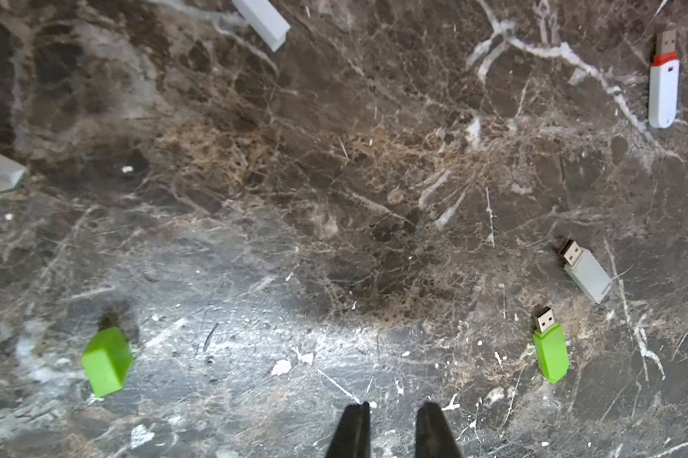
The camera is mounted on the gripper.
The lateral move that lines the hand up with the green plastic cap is 10 centimeters to the left.
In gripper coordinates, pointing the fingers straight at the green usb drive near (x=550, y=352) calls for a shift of 11 centimeters to the right and 9 centimeters down.
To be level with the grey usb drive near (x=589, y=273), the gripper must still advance 13 centimeters.
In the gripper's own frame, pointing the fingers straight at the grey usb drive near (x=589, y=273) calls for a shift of 13 centimeters to the right and 5 centimeters down.
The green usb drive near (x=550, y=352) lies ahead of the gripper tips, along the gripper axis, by 11 centimeters.
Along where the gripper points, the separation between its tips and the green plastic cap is 3 centimeters.
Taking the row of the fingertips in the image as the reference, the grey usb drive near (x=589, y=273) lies above it.
